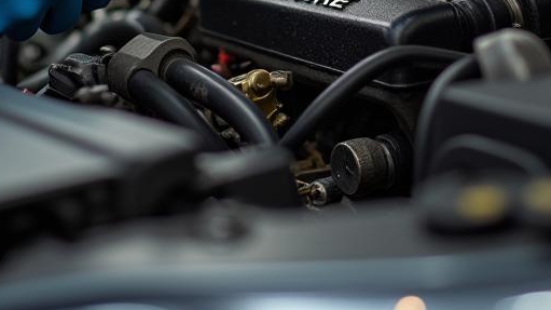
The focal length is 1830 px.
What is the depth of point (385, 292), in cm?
98.9
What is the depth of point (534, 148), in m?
1.12
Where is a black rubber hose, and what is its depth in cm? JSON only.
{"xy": [356, 84], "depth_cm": 133.0}
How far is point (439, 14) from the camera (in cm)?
139.0
